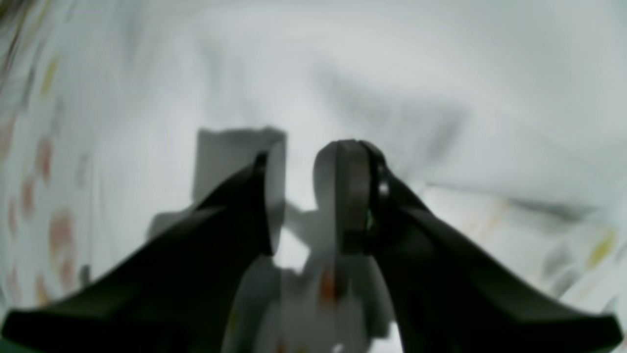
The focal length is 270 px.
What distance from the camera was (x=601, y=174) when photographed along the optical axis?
111 mm

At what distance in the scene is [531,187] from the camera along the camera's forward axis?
114 millimetres

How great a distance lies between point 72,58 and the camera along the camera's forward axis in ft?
0.445

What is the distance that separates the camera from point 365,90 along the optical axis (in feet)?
0.408

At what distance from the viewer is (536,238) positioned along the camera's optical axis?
111 millimetres

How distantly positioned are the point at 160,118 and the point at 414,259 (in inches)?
5.07

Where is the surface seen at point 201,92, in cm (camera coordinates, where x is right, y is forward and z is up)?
(-5.7, 13.0, 4.3)

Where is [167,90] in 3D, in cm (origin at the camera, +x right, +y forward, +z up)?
(-7.4, 13.0, 4.4)

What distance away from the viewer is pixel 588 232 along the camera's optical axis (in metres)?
0.110

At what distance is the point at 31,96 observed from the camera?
135 millimetres

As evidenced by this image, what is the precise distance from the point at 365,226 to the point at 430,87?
76 millimetres

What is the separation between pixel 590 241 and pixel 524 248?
2.7 centimetres

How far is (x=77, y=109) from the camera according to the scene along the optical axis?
13.2 cm

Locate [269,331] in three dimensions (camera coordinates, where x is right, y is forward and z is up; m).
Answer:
(-0.021, 0.115, -0.066)

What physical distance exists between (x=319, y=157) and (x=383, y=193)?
44mm

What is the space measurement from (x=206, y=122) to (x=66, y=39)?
92mm

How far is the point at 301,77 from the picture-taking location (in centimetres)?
12.7

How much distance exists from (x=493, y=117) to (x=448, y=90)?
0.023 metres
